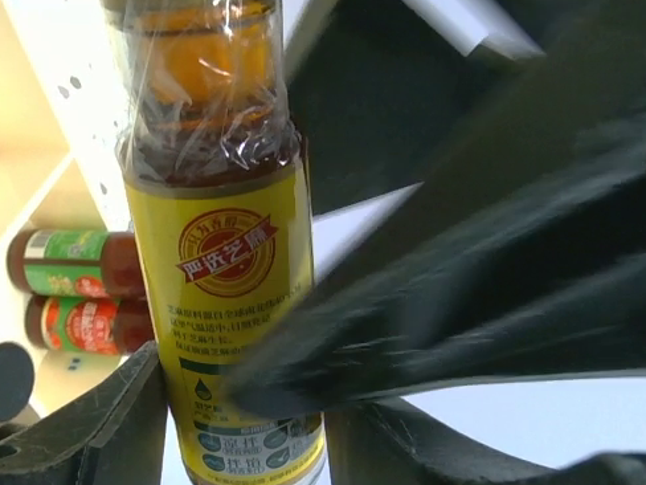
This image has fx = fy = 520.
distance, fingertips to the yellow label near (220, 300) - 51 mm.
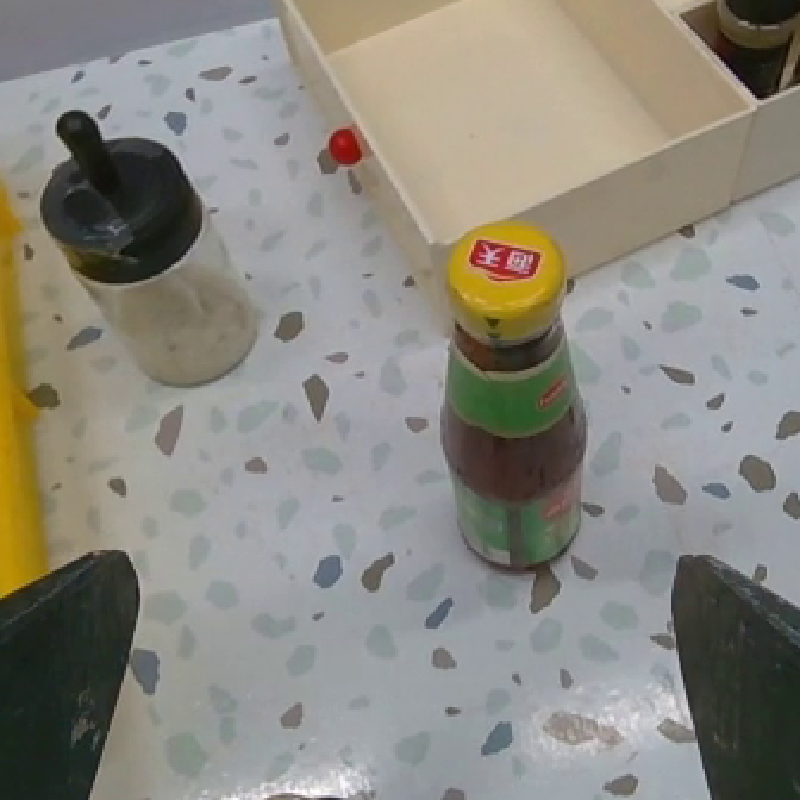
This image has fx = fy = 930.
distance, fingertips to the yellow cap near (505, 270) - 122 mm.
